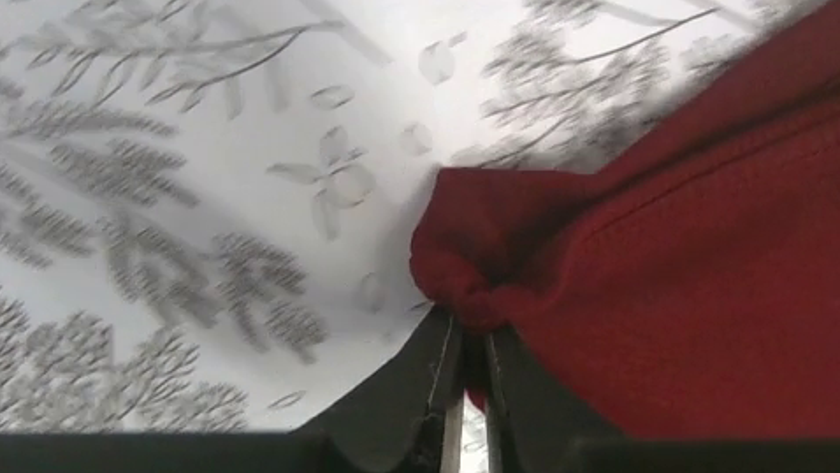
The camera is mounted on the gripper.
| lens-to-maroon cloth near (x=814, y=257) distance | 17 cm. |
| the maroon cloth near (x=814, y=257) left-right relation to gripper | Right. |
